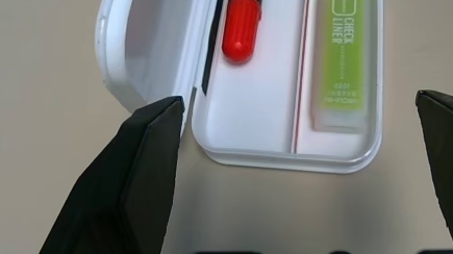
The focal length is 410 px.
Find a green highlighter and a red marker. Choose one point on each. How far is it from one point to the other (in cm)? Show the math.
Green highlighter: at (342, 81), depth ≈ 19.5 cm
Red marker: at (244, 8), depth ≈ 21.0 cm
Gap across the image ≈ 6.0 cm
Depth gap = 21.0 - 19.5 = 1.5 cm
Distance = sqrt(gap across the image^2 + depth gap^2) = sqrt(6.0^2 + 1.5^2) = 6.2 cm
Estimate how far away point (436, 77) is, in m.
0.200
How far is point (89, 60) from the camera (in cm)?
22.6
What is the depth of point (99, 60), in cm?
12.0
